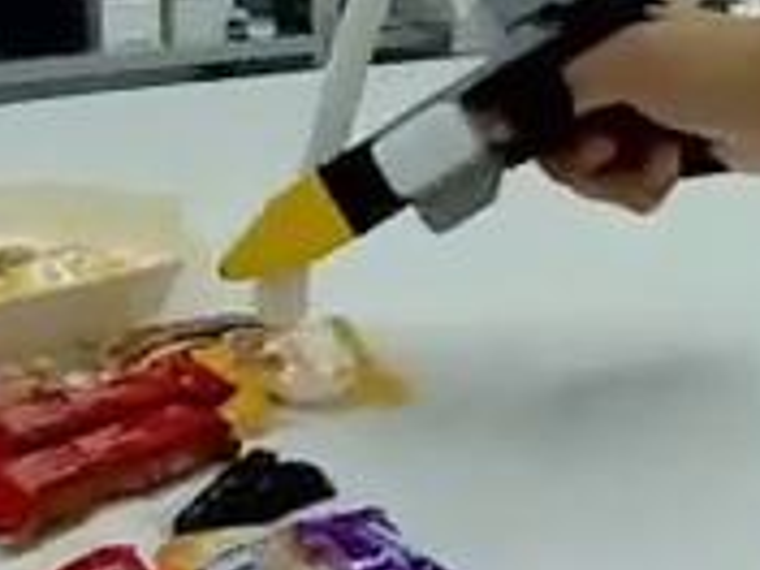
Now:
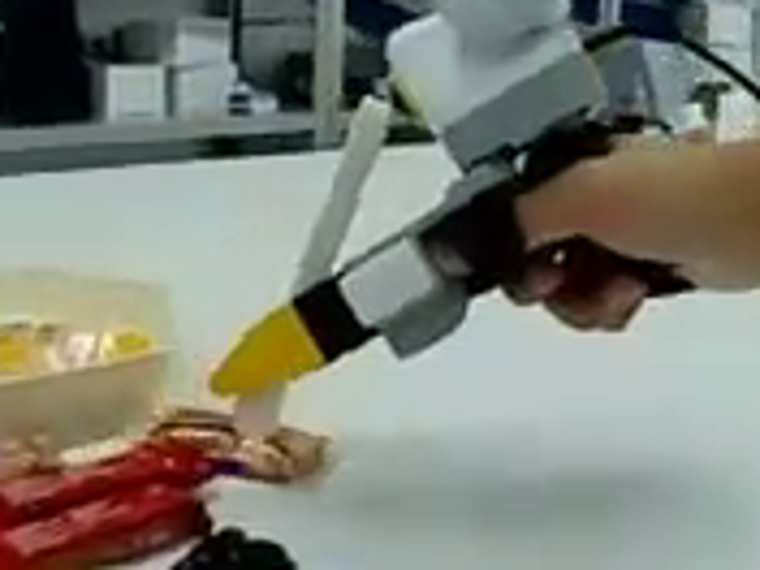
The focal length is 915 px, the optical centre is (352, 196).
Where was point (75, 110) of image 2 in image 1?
[70, 41]
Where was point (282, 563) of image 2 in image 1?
[321, 487]
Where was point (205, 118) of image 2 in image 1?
[202, 46]
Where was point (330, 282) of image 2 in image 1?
[358, 150]
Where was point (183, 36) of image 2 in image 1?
out of view
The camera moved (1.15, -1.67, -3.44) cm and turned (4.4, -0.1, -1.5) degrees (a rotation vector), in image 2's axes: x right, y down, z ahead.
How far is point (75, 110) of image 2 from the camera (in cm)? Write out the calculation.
In image 1: (70, 41)
Lens distortion: too large to triangulate
Depth ≈ 261.7 cm
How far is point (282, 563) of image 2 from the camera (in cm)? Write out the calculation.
In image 1: (321, 487)
Lens distortion: too large to triangulate
Depth ≈ 28.8 cm
